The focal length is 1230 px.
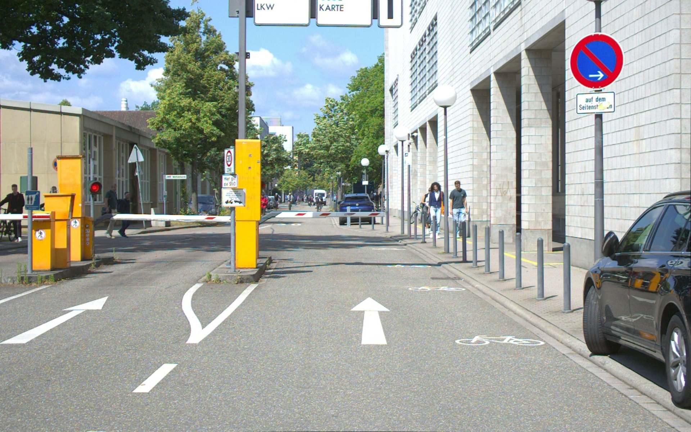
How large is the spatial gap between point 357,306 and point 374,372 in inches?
216

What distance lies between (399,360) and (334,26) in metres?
12.4

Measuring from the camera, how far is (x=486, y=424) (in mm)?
8129

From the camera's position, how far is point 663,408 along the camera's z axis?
28.8ft

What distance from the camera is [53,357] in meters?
11.1

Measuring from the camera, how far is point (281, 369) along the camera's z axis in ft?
34.2

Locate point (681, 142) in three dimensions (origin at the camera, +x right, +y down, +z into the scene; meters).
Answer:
(4.61, -0.94, 16.81)

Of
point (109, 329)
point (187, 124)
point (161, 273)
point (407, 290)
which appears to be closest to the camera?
point (109, 329)

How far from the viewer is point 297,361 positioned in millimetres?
10993

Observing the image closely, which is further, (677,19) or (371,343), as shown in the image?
(677,19)

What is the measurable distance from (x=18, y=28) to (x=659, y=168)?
972 inches

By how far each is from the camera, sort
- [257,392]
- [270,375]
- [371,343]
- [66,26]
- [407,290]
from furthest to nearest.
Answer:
1. [66,26]
2. [407,290]
3. [371,343]
4. [270,375]
5. [257,392]

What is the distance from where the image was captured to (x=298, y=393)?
922 centimetres

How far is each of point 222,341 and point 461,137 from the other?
3400 centimetres

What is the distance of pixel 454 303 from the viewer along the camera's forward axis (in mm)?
16773

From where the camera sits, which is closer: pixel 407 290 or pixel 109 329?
pixel 109 329

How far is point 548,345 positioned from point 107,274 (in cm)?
1168

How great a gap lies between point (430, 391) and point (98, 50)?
30081 millimetres

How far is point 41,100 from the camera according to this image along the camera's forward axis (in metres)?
49.9

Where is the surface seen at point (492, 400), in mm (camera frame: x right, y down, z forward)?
(1099, 1376, 9054)

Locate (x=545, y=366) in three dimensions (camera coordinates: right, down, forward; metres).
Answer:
(1.78, 1.35, 10.88)

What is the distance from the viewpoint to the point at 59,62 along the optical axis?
3769 centimetres

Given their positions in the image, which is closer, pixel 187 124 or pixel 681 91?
pixel 681 91
